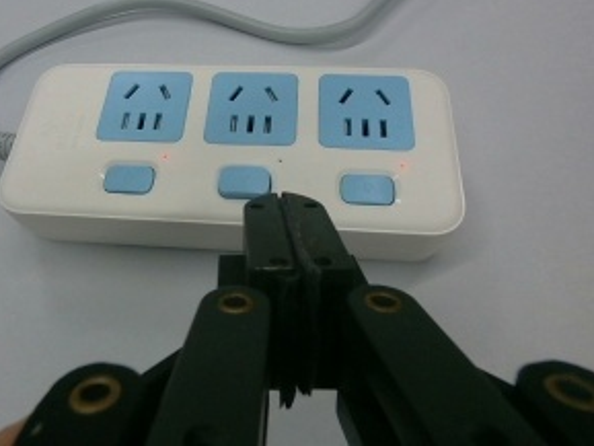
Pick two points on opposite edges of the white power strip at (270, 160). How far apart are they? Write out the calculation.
True size ≈ 16.2 cm
Edge pixels: (14, 151), (458, 167)
Size in pixels = √((458 − 14)² + (167 − 151)²) = 444 px
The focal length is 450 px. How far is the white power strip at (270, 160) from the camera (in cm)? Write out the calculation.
Distance = focal length × true size ÷ size in pixels = 450 × 16.2 ÷ 444 = 16.4 cm
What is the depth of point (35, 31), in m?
0.233
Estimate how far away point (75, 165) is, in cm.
16.5
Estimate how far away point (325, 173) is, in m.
0.155
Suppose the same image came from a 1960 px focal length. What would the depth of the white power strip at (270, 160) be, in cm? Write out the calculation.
Distance = focal length × true size ÷ size in pixels = 1960 × 16.2 ÷ 444 = 71.5 cm
